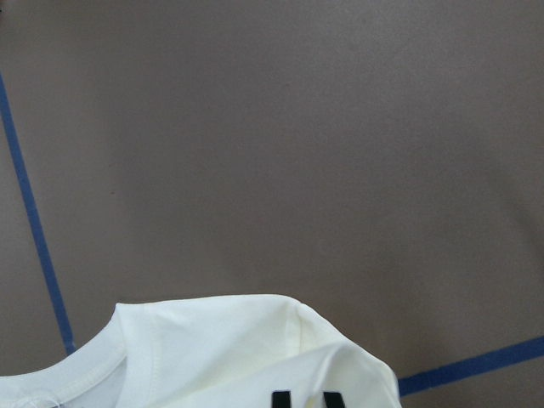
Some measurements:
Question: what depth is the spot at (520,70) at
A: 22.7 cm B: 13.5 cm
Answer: A

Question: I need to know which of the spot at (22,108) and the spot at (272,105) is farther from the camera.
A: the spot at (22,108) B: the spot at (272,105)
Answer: A

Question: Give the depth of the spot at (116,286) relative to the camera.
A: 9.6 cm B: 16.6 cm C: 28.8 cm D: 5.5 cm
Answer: C

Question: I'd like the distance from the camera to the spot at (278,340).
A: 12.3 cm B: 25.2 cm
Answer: B

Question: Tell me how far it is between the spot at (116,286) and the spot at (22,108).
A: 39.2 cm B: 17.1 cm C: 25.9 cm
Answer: B

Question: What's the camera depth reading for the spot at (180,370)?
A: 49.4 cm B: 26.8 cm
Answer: B

